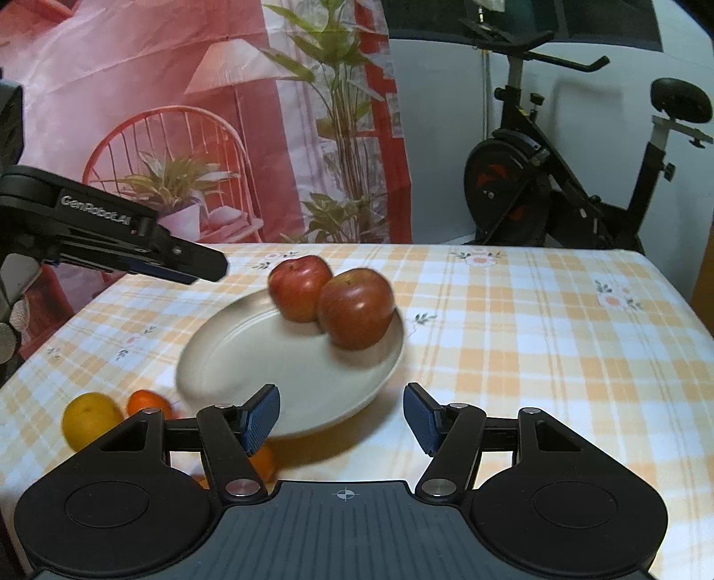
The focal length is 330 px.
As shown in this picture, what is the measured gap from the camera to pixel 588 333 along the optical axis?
0.242 meters

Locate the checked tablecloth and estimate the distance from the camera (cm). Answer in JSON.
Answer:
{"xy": [536, 339], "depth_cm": 25.2}

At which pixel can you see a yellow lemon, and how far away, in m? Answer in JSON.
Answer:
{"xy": [92, 420], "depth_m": 0.188}

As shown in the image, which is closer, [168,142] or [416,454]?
[416,454]

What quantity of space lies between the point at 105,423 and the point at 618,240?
1.197m

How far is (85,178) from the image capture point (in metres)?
0.517

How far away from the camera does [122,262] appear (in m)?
0.187

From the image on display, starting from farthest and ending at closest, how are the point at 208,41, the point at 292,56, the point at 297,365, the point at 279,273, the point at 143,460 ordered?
the point at 292,56 → the point at 208,41 → the point at 279,273 → the point at 297,365 → the point at 143,460

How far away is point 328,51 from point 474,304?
80.0 cm

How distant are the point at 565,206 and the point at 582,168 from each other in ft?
0.967

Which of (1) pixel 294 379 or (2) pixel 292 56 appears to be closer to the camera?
(1) pixel 294 379

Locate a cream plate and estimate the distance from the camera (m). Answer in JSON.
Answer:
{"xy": [232, 357], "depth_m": 0.296}

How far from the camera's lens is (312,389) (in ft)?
0.824

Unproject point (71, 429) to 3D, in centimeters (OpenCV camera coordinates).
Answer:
(-21.0, 9.1, 18.2)

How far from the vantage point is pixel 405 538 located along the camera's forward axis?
0.044 meters

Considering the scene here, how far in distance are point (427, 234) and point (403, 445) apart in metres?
1.454

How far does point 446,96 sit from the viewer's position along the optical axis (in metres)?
1.214

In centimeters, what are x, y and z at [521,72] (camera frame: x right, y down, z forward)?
(63.2, -84.3, 81.7)

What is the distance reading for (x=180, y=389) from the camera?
24.1cm

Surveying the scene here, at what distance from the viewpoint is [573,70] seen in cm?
78.7
